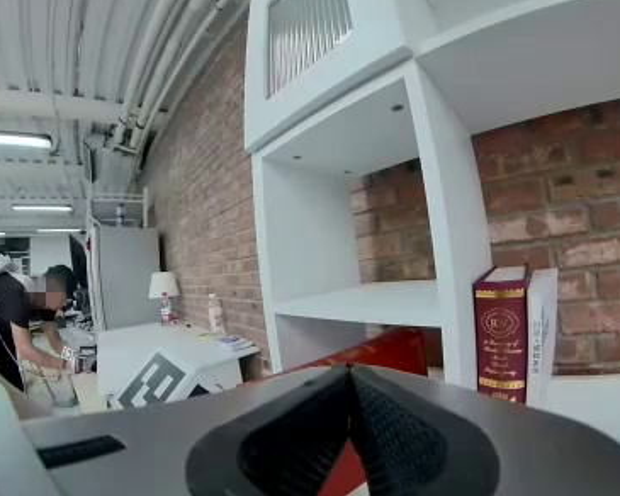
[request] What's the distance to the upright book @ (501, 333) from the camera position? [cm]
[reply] 19.9 centimetres, roughly.
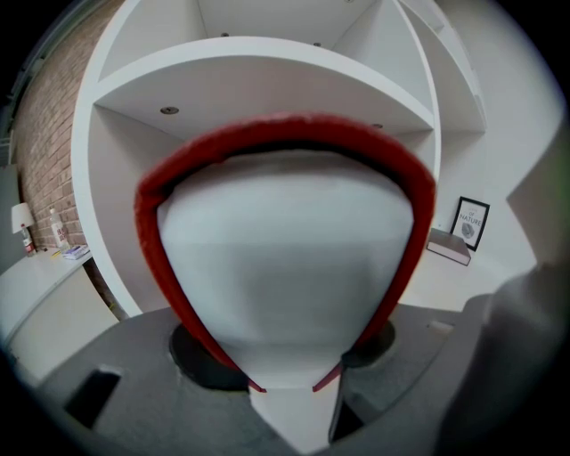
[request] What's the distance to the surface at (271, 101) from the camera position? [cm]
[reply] 26.8 centimetres, roughly.
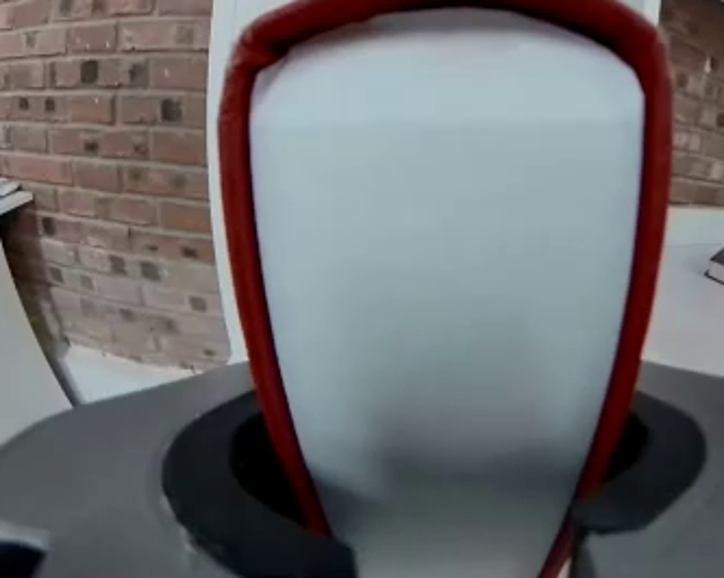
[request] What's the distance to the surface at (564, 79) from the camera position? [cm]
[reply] 3.0 centimetres, roughly.
